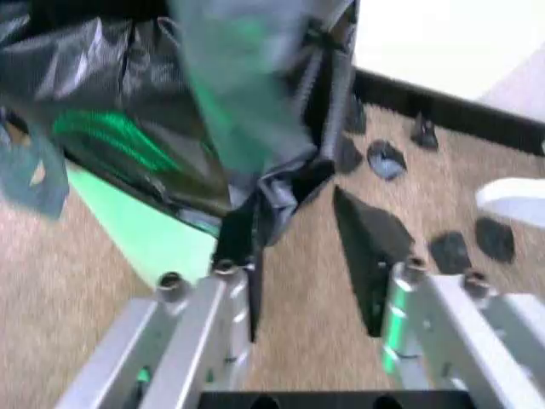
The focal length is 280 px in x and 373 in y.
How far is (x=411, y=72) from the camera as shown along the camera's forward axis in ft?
1.548

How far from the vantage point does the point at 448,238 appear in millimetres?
422

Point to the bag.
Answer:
(171, 110)

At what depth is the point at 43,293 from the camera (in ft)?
1.086

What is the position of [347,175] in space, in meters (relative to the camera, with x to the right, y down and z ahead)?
(0.130, -0.038, 0.452)

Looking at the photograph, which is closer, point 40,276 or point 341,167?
point 40,276

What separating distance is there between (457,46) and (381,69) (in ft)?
0.374

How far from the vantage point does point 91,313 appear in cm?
32.6

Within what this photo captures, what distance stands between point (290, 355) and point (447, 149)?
40.4 centimetres

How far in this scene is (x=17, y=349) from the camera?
0.994 ft

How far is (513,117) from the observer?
0.480m

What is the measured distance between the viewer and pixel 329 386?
323 mm

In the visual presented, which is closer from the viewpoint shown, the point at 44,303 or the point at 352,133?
the point at 44,303

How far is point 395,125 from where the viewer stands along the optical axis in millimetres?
508

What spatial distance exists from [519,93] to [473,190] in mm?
137

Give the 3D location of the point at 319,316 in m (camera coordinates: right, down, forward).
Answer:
(0.066, 0.106, 0.352)

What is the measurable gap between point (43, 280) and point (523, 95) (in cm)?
74.0

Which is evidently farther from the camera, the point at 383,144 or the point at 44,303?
the point at 383,144
